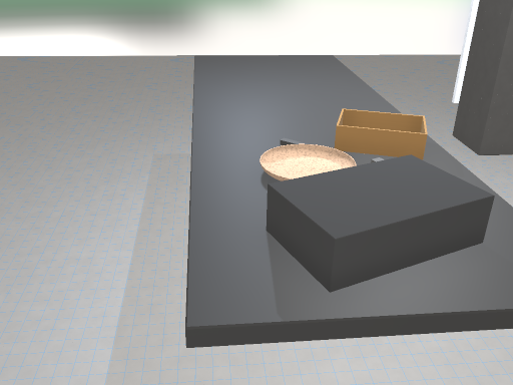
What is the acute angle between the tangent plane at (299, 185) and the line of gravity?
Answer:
90°
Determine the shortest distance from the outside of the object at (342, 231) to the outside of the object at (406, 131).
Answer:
6.9 inches
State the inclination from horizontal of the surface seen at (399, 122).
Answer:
90°
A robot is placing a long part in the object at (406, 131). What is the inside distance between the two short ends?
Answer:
6.5 inches
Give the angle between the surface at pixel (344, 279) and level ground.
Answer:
90°
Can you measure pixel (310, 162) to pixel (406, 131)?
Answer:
7.8 inches
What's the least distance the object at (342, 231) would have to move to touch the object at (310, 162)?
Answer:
2.5 inches
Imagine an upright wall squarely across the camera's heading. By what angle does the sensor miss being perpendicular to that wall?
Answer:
64°
